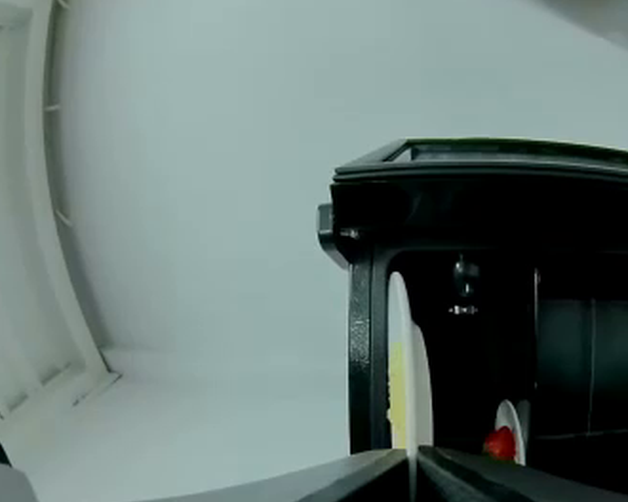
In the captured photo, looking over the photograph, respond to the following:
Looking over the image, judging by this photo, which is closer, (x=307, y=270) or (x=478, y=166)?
(x=478, y=166)

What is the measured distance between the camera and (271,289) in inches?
40.48

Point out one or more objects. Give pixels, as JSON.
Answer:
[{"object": "plate", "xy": [402, 366]}]

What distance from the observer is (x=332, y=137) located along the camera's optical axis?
840mm

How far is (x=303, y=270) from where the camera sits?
963 millimetres

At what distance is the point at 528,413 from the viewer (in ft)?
0.695

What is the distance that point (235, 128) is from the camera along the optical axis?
955mm

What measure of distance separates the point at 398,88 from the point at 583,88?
1.642 ft

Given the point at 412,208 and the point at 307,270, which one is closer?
the point at 412,208

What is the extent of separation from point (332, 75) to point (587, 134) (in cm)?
71.7

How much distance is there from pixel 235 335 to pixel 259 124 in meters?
0.754

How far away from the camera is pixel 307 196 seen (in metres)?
0.906

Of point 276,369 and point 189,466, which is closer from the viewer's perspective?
point 189,466

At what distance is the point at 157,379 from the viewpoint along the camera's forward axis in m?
1.418

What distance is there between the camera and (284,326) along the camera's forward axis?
3.423 ft

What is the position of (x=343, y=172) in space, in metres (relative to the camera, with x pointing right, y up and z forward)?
(0.020, 0.058, 0.214)

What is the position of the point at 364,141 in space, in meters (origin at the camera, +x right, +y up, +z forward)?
(0.127, 0.309, 0.806)

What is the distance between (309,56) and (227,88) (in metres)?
0.282
